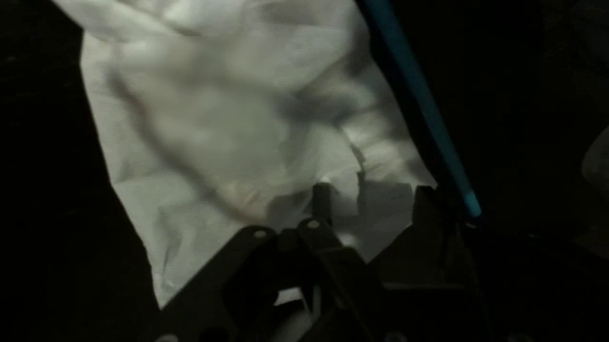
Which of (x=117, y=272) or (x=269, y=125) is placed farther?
(x=117, y=272)

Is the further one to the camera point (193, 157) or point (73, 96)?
point (193, 157)

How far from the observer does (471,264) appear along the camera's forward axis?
96 millimetres

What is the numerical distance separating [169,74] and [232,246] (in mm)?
60

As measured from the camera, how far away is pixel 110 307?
18.5cm

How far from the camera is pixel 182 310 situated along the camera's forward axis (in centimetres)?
8.5

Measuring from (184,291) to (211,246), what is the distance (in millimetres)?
69

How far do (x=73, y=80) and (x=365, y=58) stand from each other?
0.099m

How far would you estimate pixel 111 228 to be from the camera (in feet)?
0.502

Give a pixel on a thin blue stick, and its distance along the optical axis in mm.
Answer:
(430, 114), 148 mm

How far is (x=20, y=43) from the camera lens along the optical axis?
0.102 meters

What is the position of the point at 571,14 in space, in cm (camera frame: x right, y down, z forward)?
(10.9, -6.5, 14.4)

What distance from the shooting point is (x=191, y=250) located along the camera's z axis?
15.8cm

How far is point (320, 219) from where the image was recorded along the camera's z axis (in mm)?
128

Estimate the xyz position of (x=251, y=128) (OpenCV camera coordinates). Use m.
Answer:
(-0.021, -0.017, 0.135)

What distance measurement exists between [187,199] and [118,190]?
0.026m

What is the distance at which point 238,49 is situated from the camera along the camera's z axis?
11.6cm

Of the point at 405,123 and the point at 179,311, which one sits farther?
the point at 405,123
